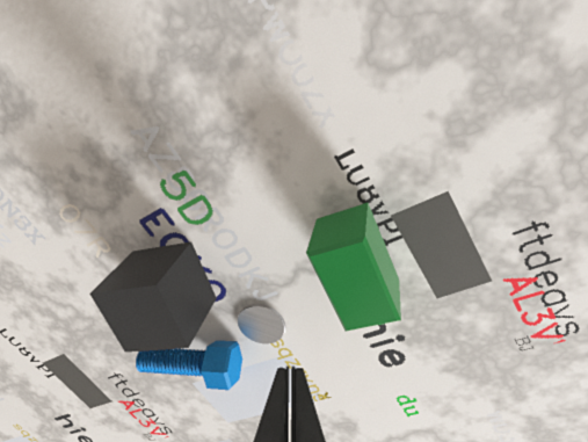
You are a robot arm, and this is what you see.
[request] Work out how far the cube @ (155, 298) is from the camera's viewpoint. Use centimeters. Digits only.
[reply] 14.3
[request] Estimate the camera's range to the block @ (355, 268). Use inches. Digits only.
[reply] 4.9
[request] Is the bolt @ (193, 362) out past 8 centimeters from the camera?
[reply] Yes
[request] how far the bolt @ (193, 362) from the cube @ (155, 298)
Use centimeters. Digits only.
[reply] 5.3
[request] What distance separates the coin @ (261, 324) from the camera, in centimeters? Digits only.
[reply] 17.7
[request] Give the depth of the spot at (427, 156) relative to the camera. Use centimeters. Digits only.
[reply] 13.0
